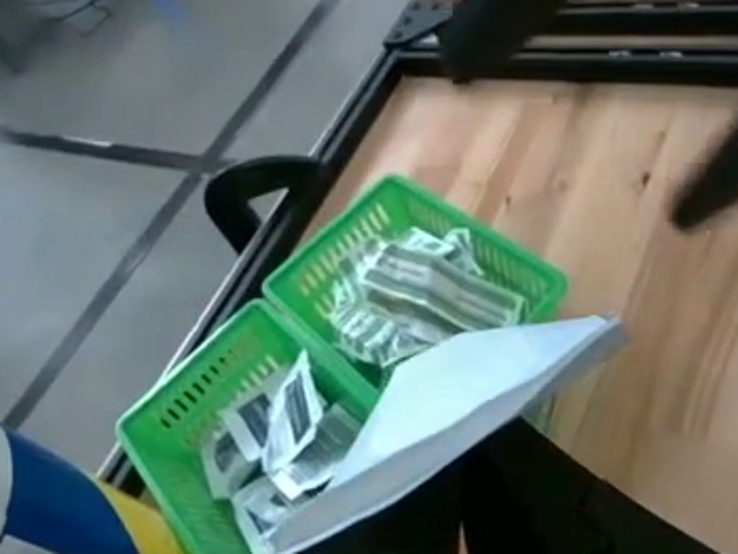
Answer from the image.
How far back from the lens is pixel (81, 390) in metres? The camera is 1.77 metres from pixel (81, 390).
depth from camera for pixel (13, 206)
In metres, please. It's 2.47 metres away.
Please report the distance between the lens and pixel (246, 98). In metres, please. It's roughly 2.35 metres from the lens.
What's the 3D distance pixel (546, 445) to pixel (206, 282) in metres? 1.83 metres or so.
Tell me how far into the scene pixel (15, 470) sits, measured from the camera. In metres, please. 0.26 metres, roughly.
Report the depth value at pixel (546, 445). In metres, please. Around 0.08 metres.
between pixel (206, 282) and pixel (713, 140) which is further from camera Pixel (206, 282) is farther.
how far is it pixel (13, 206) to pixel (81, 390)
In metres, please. I get 1.01 metres.
